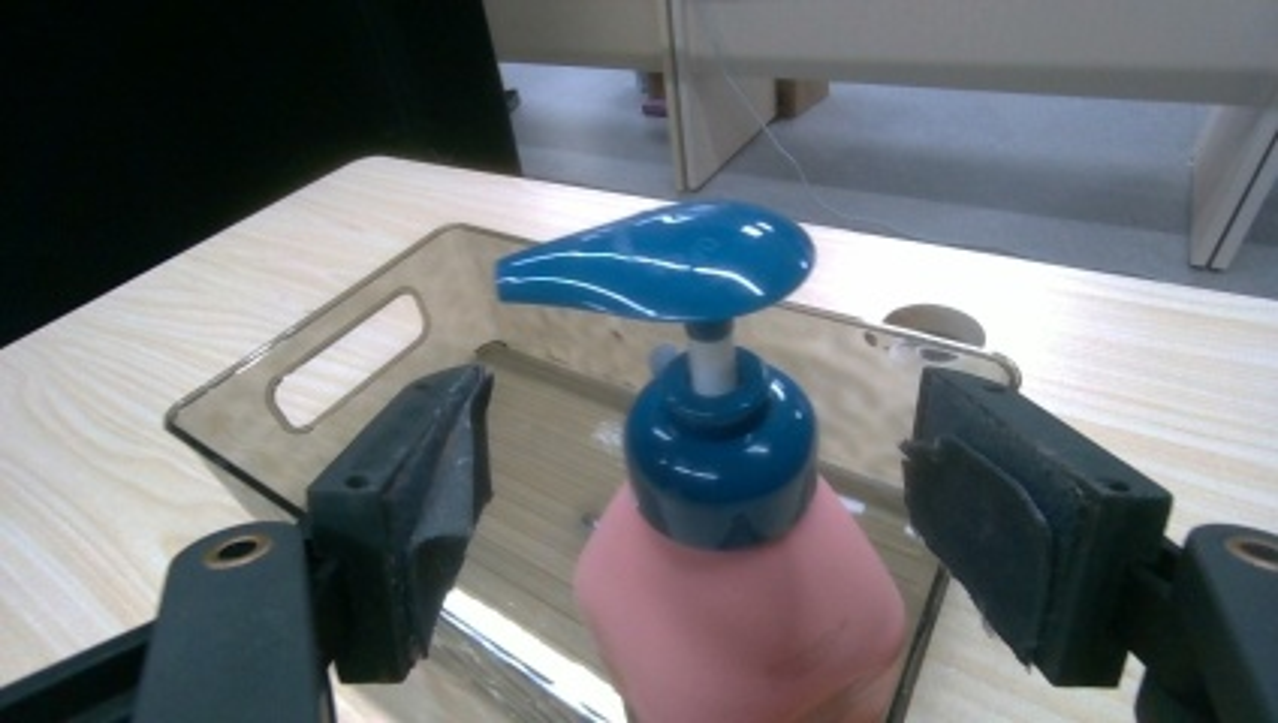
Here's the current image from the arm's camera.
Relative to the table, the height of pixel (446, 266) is 62 mm.
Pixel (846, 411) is 32 mm above the table.
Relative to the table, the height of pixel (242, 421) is 57 mm.
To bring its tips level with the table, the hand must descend 148 mm.
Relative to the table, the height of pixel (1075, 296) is 0 mm.
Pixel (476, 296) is 38 mm above the table.
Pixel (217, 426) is 63 mm above the table.
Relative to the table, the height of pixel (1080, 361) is 0 mm.
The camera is 226 mm above the table.
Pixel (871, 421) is 31 mm above the table.
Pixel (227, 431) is 59 mm above the table.
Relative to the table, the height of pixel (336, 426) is 25 mm.
